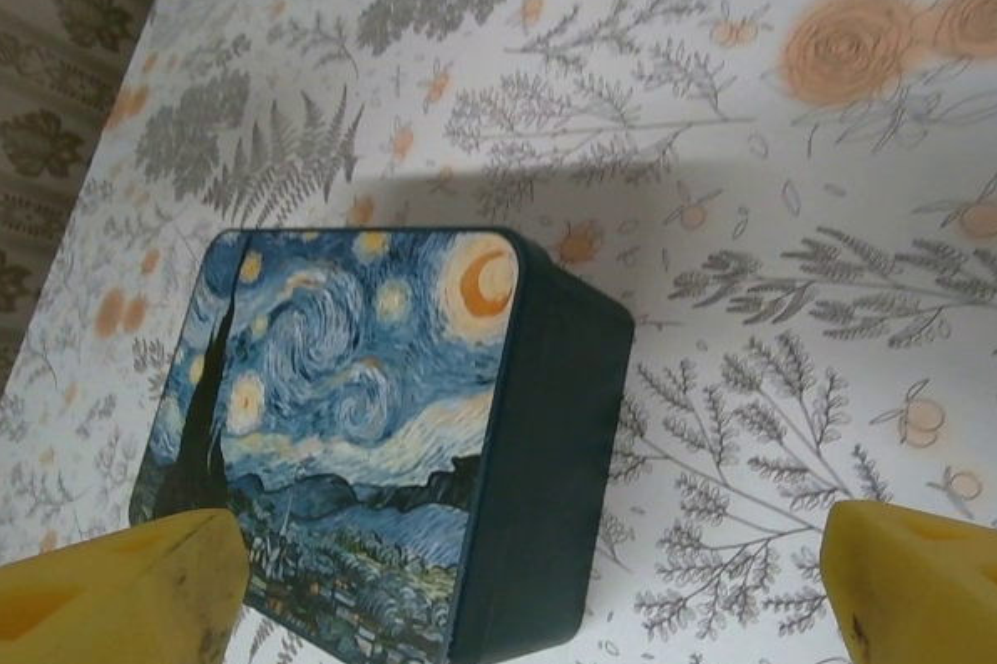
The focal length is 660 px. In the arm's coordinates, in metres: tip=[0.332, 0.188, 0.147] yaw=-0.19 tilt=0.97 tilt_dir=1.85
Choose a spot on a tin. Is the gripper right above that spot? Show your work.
Tin: at (372, 457)
Where the gripper would land: (773, 540)
Gap right in the image ≈ -0.094 m
Gap up in the image ≈ 0.026 m
Image right, in the arm's axes = (cos(yaw), sin(yaw)) = (cos(-0.19), sin(-0.19)) = (0.982, -0.189)
Image up, in the arm's axes = (-sin(yaw), cos(yaw)) = (0.189, 0.982)
Move = gap right * image right + gap up * image up = -0.094 * (0.982, -0.189) + 0.026 * (0.189, 0.982) = (-0.087, 0.043) m
Target = tip + move = (0.332, 0.188) + (-0.087, 0.043) = (0.245, 0.231) m
Distance to move = sqrt((-0.087)^2 + 0.043^2) = 0.097 m
Lined up (within 0.02 m)? 0.097 >= 0.02, so no
